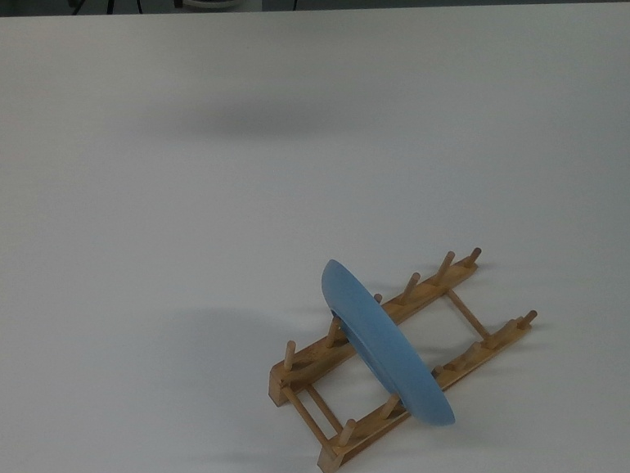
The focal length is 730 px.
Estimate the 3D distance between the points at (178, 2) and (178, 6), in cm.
0.3
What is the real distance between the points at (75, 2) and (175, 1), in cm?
8.8
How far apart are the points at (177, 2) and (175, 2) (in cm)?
0.3
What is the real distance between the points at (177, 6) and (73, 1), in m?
0.090
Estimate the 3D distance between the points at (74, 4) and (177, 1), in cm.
9.2
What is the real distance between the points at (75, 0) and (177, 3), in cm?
8.9
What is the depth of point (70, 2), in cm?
64.0
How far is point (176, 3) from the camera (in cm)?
64.2
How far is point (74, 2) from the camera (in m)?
0.640
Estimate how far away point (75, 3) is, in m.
0.642
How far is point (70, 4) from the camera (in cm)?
64.1
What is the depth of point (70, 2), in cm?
63.9
